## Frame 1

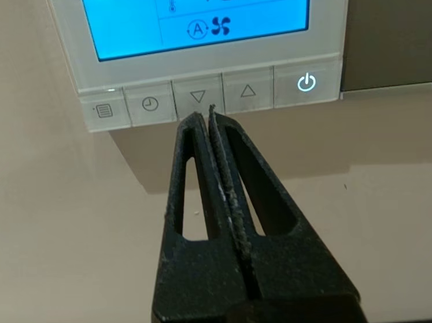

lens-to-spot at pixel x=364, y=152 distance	15.8 centimeters.
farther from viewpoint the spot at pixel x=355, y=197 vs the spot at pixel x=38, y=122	The spot at pixel x=355, y=197.
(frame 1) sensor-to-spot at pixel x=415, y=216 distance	18.0 centimeters.
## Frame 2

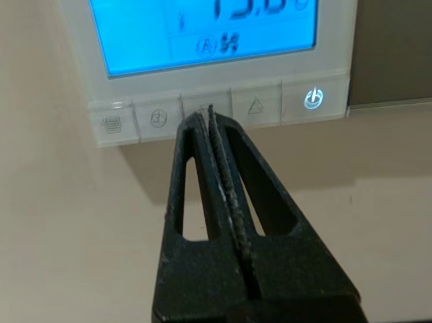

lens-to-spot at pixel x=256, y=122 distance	12.3 centimeters.
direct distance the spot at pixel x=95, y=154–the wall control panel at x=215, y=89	5.9 centimeters.
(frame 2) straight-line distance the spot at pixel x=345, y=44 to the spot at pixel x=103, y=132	7.8 centimeters.
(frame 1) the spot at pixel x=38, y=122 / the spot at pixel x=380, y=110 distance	12.9 centimeters.
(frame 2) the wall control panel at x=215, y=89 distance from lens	11.6 centimeters.
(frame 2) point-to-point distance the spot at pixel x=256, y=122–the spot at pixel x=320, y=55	2.7 centimeters.
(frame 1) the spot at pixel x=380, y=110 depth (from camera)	14.8 centimeters.
